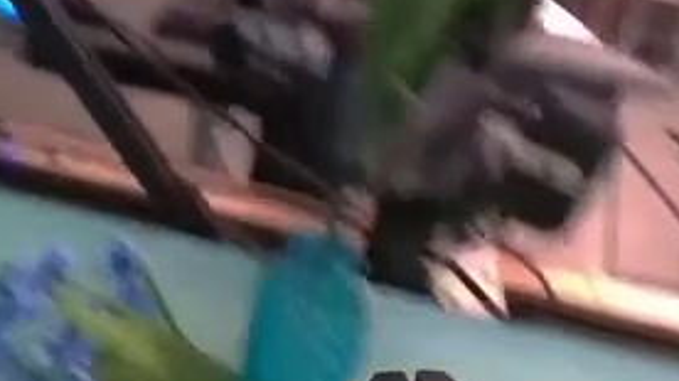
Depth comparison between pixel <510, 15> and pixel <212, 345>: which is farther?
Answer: Pixel <212, 345>.
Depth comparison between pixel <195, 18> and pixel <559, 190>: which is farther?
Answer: Pixel <195, 18>.
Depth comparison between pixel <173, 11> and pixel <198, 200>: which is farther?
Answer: Pixel <173, 11>.
